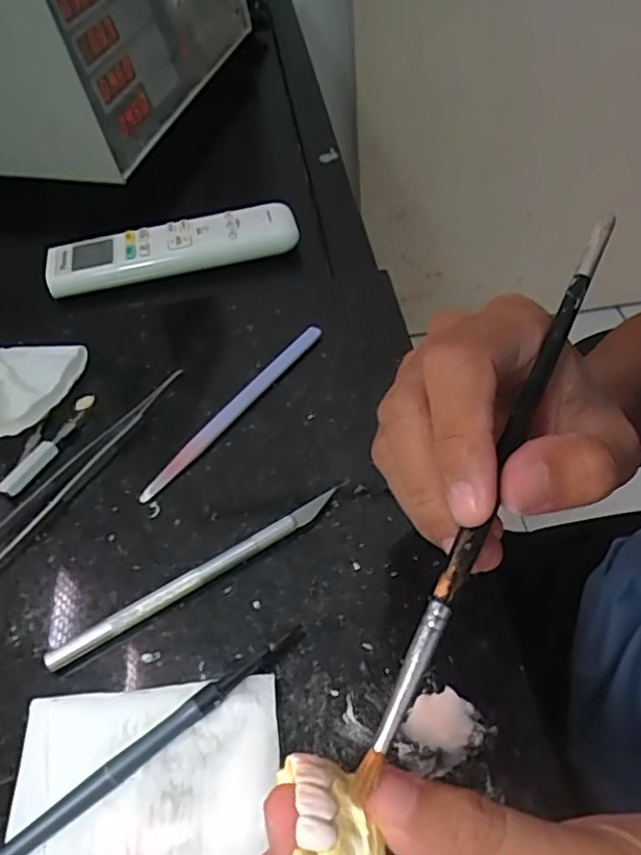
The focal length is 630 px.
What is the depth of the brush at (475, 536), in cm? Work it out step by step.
Opposite edges: (611, 215), (360, 798)
Actual size parallel to the image plane ≈ 17.8 cm
Size in pixels = √((611 − 360)² + (798 − 215)²) = 635 px
Distance from the camera = focal length × actual size / size in pixels = 630 × 17.8 / 635 = 17.7 cm
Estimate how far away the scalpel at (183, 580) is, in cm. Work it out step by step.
Opposite edges: (45, 666), (327, 502)
Actual size parallel to the image plane ≈ 14.2 cm
Size in pixels = √((327 − 45)² + (666 − 502)²) = 326 px
Distance from the camera = focal length × actual size / size in pixels = 630 × 14.2 / 326 = 27.4 cm
